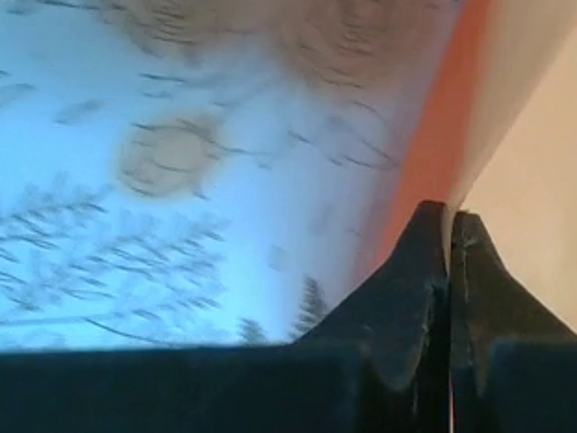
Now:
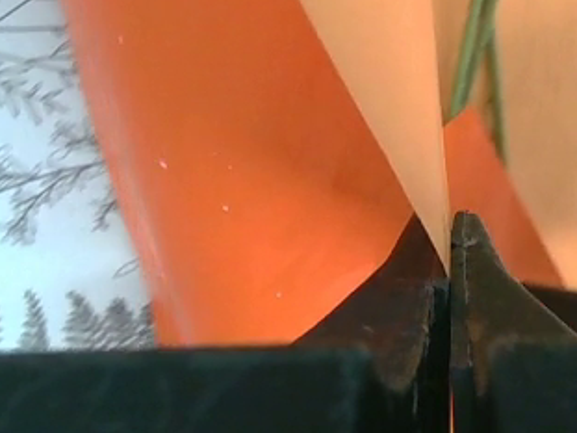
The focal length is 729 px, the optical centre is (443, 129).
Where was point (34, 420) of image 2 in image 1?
on the gripper
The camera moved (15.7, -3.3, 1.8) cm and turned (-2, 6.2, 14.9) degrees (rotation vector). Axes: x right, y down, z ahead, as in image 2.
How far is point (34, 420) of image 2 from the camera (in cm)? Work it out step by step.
Same point in image 1: it moves with the camera, so can't triangulate
Estimated depth ≈ 3.2 cm
